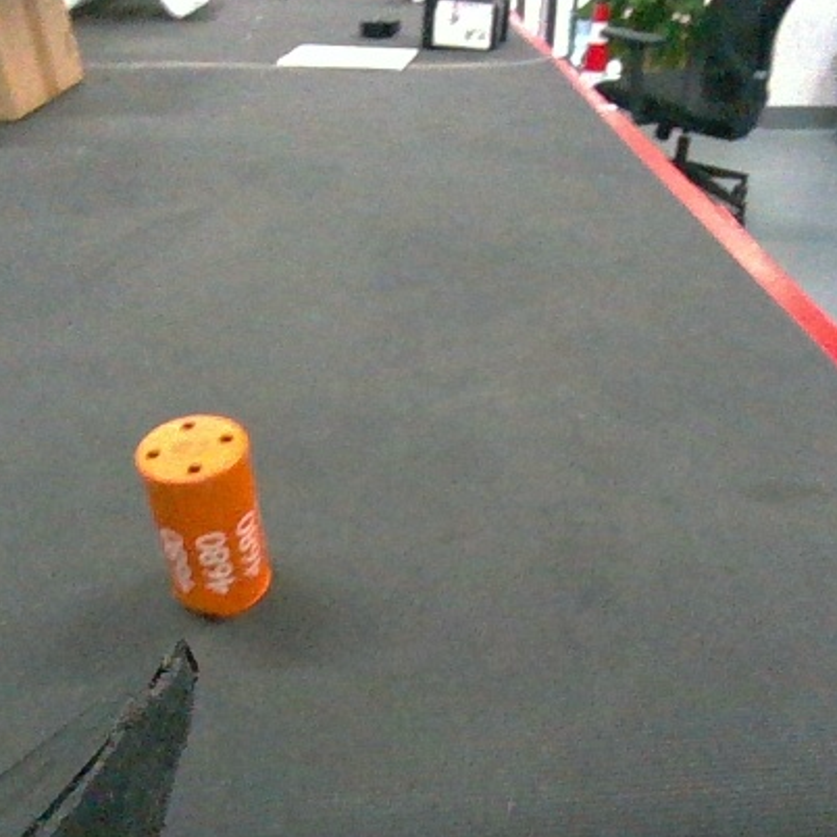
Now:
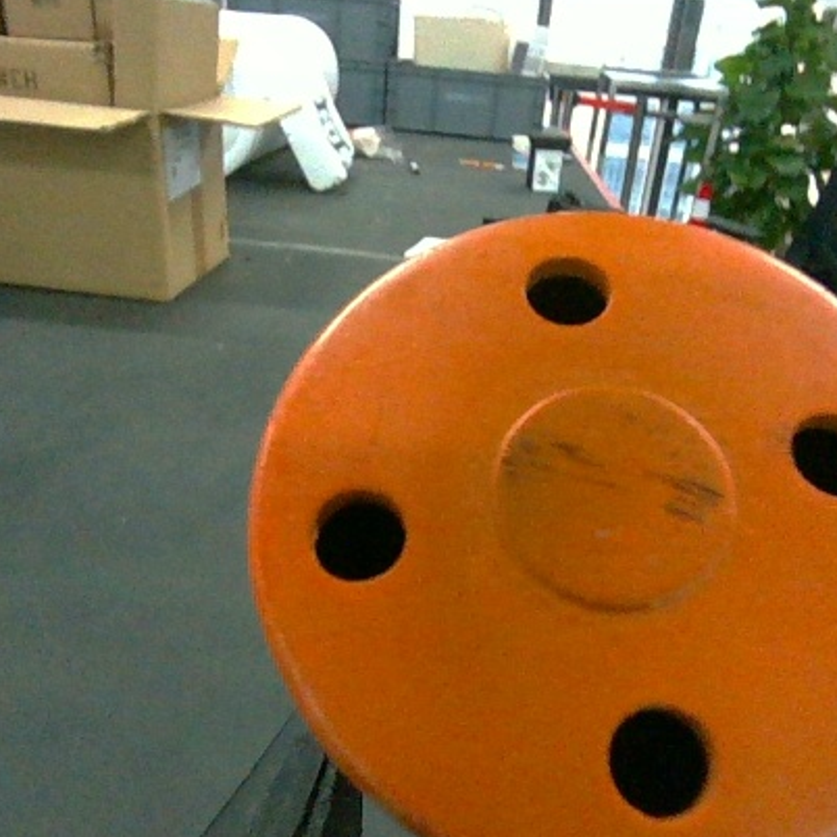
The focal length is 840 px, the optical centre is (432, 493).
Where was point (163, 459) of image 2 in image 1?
[21, 247]
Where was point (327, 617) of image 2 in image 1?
moved
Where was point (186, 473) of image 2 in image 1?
[48, 256]
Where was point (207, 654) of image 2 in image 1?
[81, 395]
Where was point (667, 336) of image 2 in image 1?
out of view
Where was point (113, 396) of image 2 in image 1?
out of view
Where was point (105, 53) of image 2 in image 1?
out of view
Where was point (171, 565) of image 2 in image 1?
[36, 329]
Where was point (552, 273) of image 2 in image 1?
moved
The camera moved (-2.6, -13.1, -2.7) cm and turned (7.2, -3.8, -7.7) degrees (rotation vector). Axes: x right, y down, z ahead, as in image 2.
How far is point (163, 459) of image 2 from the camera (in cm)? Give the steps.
Match in image 1: (21, 247)
Lens distortion: small
Without the rotation = (21, 247) rotated by (-7.2, 3.8, 7.7) degrees = (127, 317)
Parallax in y = 317 - 459 = -142 px
Pixels from centre = 317 - 493 = -176 px
Depth = (focal length * move down - pixels from centre * move ahead) / parallax = (840 * (-13.1) - (-176) * (-2.7)) / (-142) = (-11004 - 475.2) / (-142) = -11479.2 / (-142) = 80.8 cm
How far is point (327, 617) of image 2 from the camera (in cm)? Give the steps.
Match in image 1: it moved, so can't triangulate
Estimated depth ~ 7.5 cm
